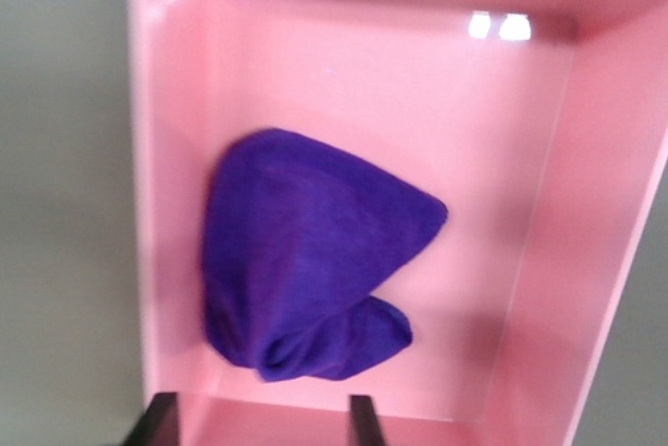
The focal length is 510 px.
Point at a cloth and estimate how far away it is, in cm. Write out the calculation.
Position in the image: (306, 253)
Opposite edges: (274, 382), (342, 149)
Apparent span = √((342 - 274)² + (382 - 149)²) = 243 px
Physical span ≈ 15.1 cm
Distance from the camera = focal length · physical span / apparent span = 510 · 15.1 / 243 = 31.7 cm
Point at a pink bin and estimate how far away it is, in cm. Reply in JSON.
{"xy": [615, 220], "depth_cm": 25.4}
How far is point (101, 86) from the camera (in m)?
0.327
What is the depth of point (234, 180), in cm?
33.3
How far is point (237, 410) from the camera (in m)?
0.396
